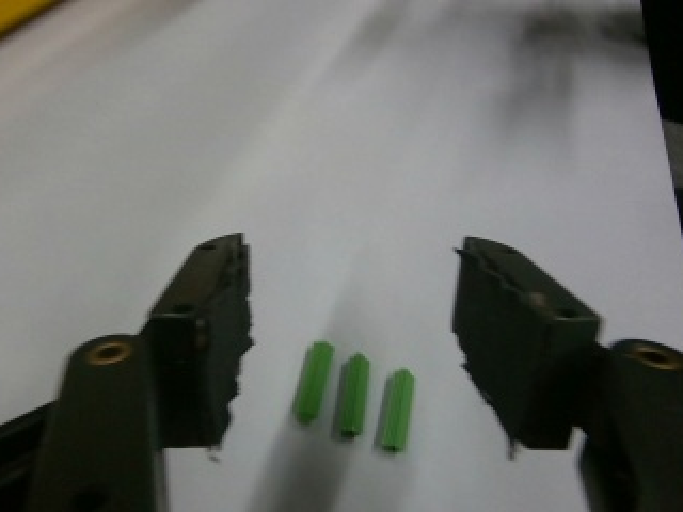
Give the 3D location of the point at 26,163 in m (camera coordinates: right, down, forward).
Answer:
(-0.124, -0.036, 0.173)

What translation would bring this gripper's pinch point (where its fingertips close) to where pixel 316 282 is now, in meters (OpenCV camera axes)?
(-0.011, 0.002, 0.052)

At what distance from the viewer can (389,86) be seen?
0.249m

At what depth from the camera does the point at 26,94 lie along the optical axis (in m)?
0.195

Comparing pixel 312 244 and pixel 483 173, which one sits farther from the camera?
pixel 483 173

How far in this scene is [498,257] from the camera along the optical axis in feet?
0.302

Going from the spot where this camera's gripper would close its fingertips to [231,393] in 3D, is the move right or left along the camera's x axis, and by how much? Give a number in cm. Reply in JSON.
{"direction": "left", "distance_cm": 2.2}

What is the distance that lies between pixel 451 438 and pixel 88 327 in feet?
0.384

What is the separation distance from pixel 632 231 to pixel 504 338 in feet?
0.560

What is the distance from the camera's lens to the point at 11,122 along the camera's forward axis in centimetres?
18.4

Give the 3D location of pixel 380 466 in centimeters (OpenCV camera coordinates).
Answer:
(1.1, 6.0, 13.3)

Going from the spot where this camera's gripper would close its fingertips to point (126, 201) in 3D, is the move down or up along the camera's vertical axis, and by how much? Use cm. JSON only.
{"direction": "up", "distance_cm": 2.8}

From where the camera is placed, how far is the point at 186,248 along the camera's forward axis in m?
0.164

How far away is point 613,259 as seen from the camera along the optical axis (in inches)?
8.03

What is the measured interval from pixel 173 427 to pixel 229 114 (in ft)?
0.551

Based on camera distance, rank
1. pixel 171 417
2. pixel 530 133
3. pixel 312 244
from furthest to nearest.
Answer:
pixel 530 133
pixel 312 244
pixel 171 417

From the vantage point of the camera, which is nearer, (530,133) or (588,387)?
(588,387)

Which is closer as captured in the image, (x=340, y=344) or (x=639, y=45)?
(x=340, y=344)

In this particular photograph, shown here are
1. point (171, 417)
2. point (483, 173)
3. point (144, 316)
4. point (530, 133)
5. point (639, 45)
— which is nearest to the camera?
point (171, 417)

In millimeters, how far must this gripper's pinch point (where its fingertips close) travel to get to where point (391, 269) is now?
64

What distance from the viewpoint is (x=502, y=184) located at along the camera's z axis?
219mm

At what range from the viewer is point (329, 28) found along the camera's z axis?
0.273 metres

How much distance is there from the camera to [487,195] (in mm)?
213

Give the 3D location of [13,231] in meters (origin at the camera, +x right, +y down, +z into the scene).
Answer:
(-0.115, -0.009, 0.154)

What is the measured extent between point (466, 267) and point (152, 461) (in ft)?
0.229

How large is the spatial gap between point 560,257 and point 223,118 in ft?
0.520

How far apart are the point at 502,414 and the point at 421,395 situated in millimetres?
67
